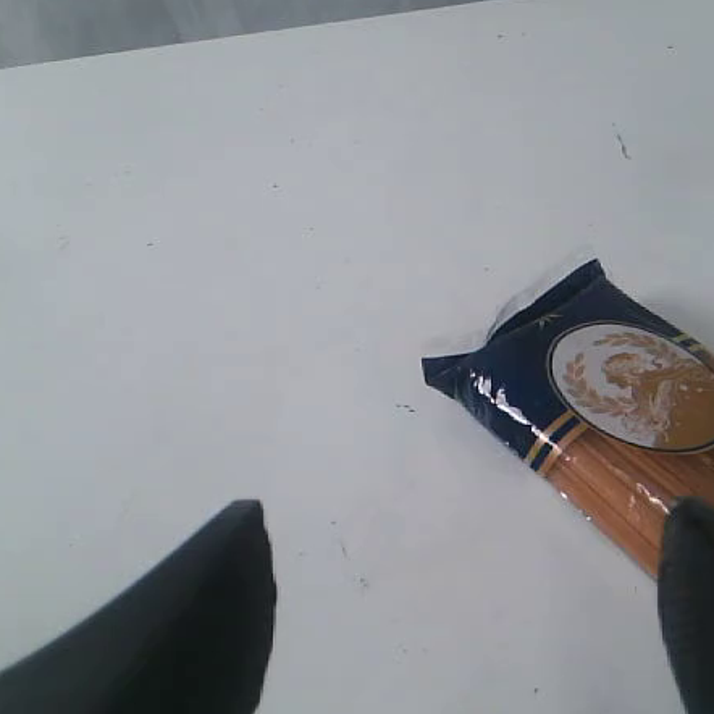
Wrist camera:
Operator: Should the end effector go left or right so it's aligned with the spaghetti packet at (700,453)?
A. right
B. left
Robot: A
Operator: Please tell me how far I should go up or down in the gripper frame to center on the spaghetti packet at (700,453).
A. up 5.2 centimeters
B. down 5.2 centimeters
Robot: B
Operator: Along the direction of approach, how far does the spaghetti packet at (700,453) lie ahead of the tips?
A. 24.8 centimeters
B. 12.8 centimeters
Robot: B
